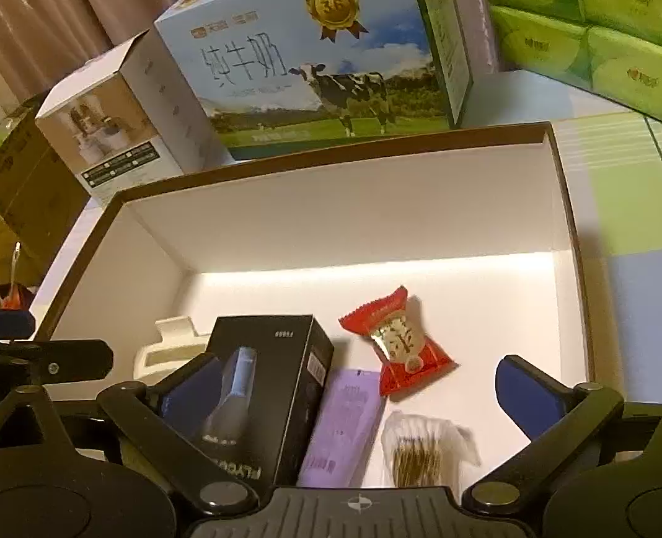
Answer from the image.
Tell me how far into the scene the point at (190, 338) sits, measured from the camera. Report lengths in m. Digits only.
0.345
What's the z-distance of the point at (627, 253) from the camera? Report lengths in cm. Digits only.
28.2
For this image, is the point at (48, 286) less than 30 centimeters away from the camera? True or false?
false
